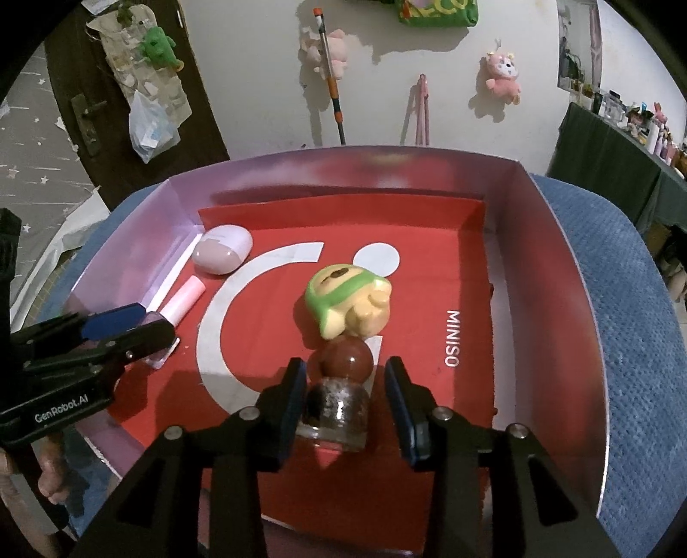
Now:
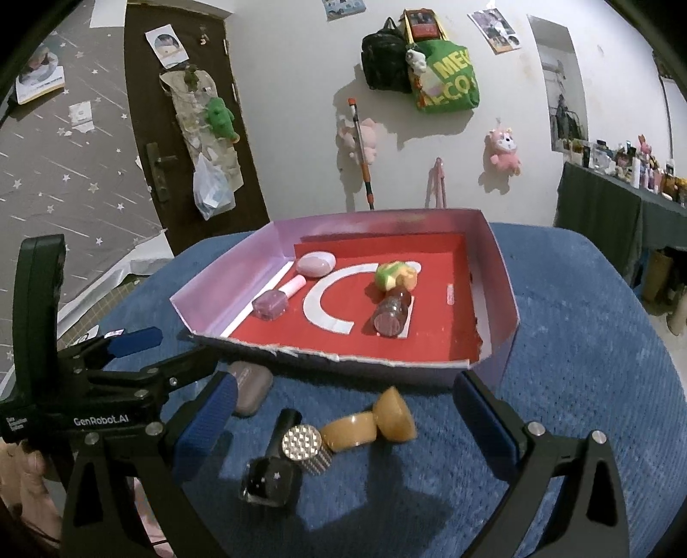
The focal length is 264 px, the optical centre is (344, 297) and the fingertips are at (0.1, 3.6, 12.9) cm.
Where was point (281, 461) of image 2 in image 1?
out of view
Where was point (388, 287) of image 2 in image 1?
[330, 333]
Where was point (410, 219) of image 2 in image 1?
[382, 164]
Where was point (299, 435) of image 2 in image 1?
out of view
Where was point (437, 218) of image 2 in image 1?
[432, 166]
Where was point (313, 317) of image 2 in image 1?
[207, 372]
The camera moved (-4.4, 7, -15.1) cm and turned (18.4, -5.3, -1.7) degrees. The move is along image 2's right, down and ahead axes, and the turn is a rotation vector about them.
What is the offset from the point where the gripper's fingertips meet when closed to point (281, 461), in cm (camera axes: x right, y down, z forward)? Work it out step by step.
Match in image 1: out of view, so can't triangulate
Estimated depth ≈ 14.0 cm
Right of the camera ≈ -3.9 cm
Down from the camera ≈ 10.3 cm
From the fingertips = (right, down, depth) - fingertips = (-3.9, 10.3, 14.0) - (0.1, 3.6, 12.9) = (-4.0, 6.7, 1.1) cm
Between the fingers? no
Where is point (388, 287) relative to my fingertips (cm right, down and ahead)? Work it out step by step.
Match in image 1: (330, 333)
Lens distortion: small
With the camera's turn undone = (330, 333) rotated by (-18.4, 5.3, 1.7) degrees = (352, 427)
Shift in y = 427 - 287 = 140 px
Pixels from centre = 427 - 297 = 130 px
Depth = (focal length × move down - pixels from centre × move ahead) / shift = (264 × 7 - 130 × (-15.1)) / 140 = (1848 - (-1963)) / 140 = 3811 / 140 = 27.2 cm
Right of the camera = (x - centre x) × depth / focal length = (388 - 344) × 27.2 / 264 = 4.5 cm
Down from the camera = (y - centre y) × depth / focal length = (287 - 297) × 27.2 / 264 = -1.0 cm
From the fingertips = (right, down, depth) - fingertips = (4.5, -1.0, 27.2) - (0.1, 3.6, 12.9) = (4.4, -4.6, 14.3) cm
Between the fingers? no
